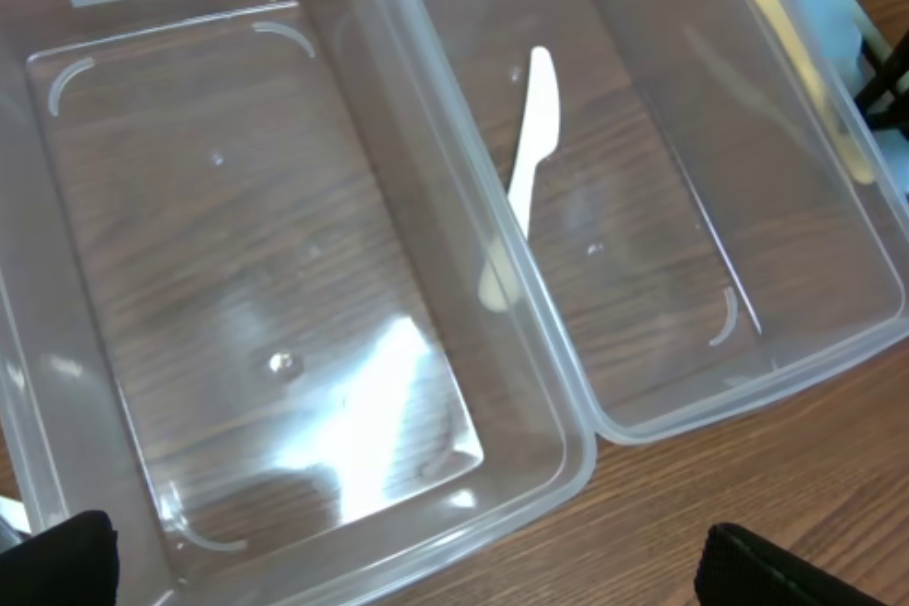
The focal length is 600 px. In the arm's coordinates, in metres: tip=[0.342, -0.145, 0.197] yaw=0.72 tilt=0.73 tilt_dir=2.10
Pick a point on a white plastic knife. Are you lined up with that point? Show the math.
White plastic knife: pixel (520, 164)
Where the gripper would land if lowered straight down: (341, 507)
Error right in the picture: about 0.095 m
Error up in the picture: about 0.192 m
Picture right, in the arm's axes = (cos(yaw), sin(yaw)) = (cos(0.72), sin(0.72)) = (0.752, 0.659)
Picture up, in the arm's axes = (-sin(yaw), cos(yaw)) = (-0.659, 0.752)
Move = error right * picture right + error up * picture up = 0.095 * (0.752, 0.659) + 0.192 * (-0.659, 0.752) = (-0.055, 0.207) m
Goal = tip + move = (0.342, -0.145) + (-0.055, 0.207) = (0.287, 0.062) m
Distance to move = sqrt((-0.055)^2 + 0.207^2) = 0.214 m
Lined up (within 0.02 m)? 0.214 >= 0.02, so no
